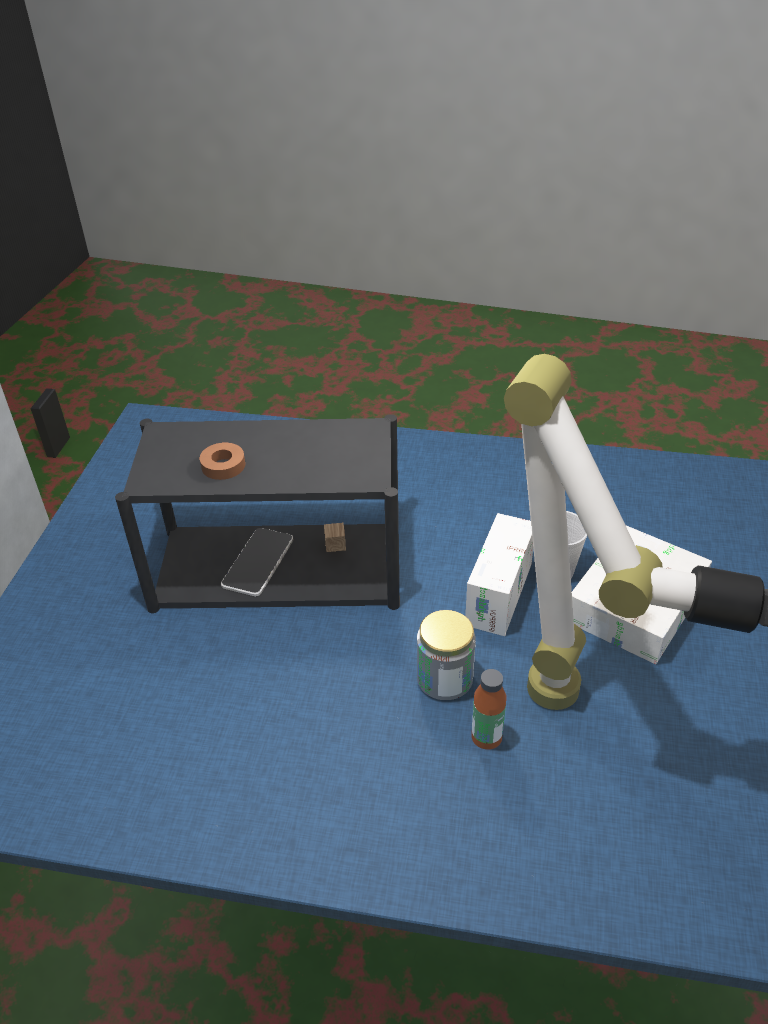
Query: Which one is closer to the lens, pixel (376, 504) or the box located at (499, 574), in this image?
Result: the box located at (499, 574)
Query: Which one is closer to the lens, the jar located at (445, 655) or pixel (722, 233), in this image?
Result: the jar located at (445, 655)
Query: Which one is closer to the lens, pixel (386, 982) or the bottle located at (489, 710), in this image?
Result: the bottle located at (489, 710)
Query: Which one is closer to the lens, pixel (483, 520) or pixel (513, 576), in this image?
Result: pixel (513, 576)
